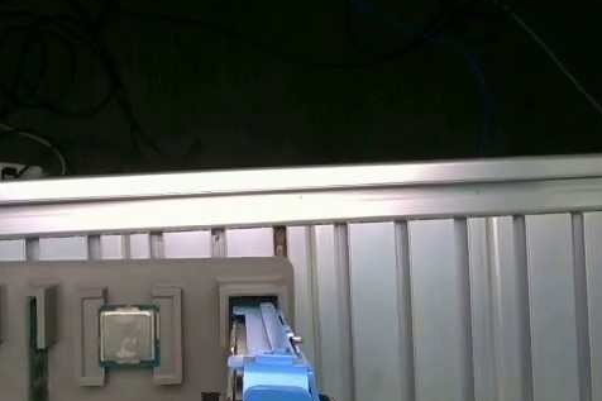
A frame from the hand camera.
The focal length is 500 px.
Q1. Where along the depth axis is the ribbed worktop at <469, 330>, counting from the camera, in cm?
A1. 33.0 cm.

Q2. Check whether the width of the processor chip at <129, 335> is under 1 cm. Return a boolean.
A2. False

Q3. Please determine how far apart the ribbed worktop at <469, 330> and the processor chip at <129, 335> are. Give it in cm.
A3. 22.1 cm.

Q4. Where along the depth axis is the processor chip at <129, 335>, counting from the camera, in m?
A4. 0.302 m.

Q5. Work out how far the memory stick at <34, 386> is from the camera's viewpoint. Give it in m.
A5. 0.292 m.

